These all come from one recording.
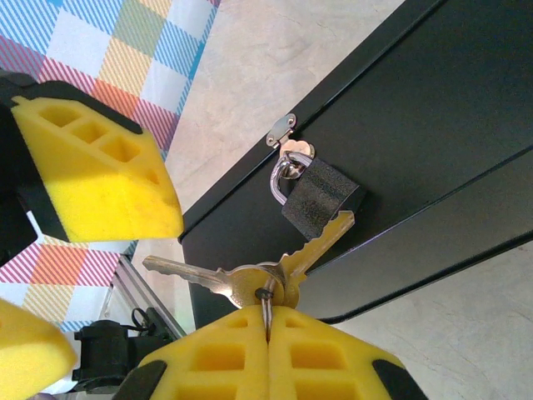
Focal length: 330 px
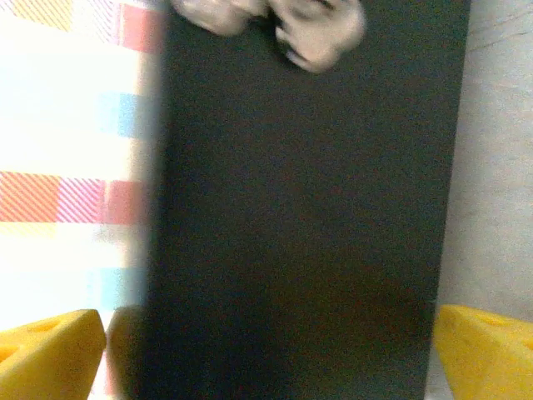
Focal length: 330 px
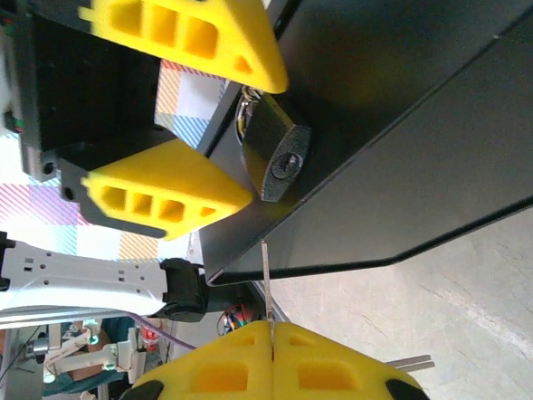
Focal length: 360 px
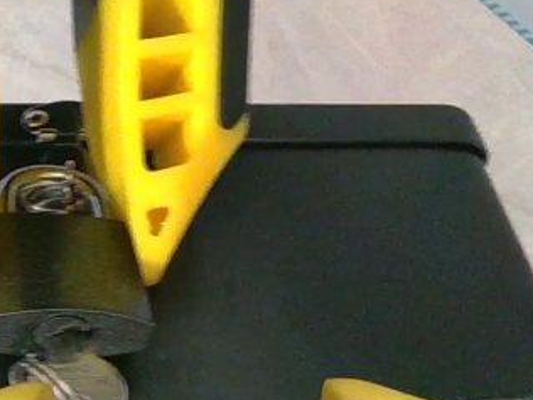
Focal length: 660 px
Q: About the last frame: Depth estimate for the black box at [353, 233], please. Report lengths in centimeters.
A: Close to 17.0 centimetres.
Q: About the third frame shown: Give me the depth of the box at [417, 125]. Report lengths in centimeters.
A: About 9.5 centimetres from the camera.
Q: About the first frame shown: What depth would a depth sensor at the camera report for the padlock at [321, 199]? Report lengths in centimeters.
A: 13.9 centimetres from the camera.
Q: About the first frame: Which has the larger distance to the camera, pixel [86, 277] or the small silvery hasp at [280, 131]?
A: Probably pixel [86, 277].
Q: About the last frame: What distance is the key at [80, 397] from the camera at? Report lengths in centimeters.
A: Close to 12.2 centimetres.
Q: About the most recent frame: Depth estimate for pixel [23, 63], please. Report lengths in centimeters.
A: Its depth is about 43.0 centimetres.
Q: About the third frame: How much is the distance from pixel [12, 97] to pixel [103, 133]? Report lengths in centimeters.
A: That's roughly 3.6 centimetres.
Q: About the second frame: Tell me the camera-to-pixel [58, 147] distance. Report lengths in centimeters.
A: Its depth is about 59.9 centimetres.
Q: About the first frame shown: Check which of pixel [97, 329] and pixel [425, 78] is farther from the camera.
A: Farther: pixel [97, 329]
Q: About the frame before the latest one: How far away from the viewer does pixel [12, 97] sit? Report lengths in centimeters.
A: The camera is 13.8 centimetres from pixel [12, 97].
